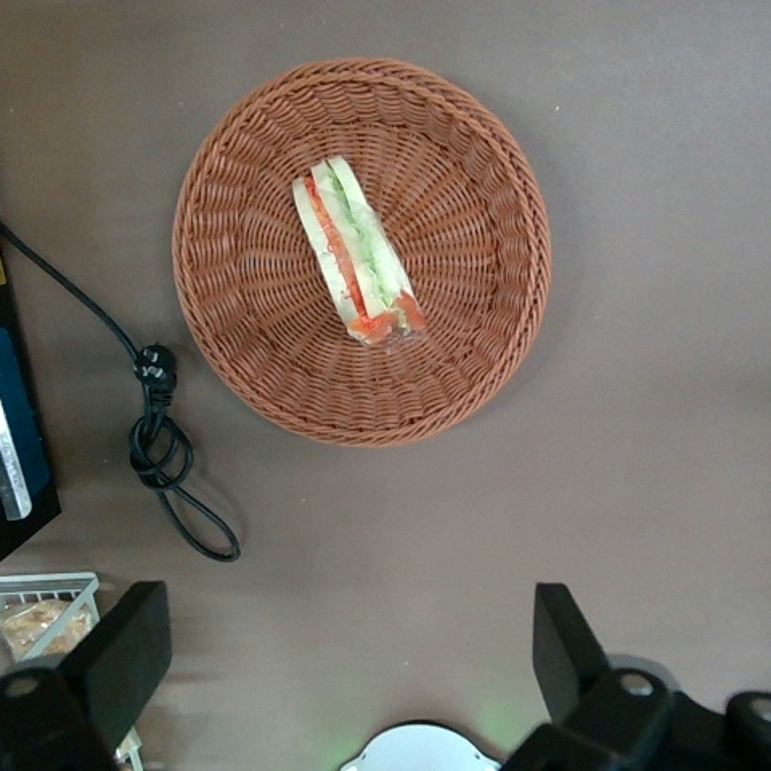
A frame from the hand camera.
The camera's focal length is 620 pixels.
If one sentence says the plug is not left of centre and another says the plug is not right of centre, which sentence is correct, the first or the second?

the second

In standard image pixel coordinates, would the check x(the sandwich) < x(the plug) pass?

no

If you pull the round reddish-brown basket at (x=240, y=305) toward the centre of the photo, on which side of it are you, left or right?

right

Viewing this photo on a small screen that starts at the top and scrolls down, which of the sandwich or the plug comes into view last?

the plug

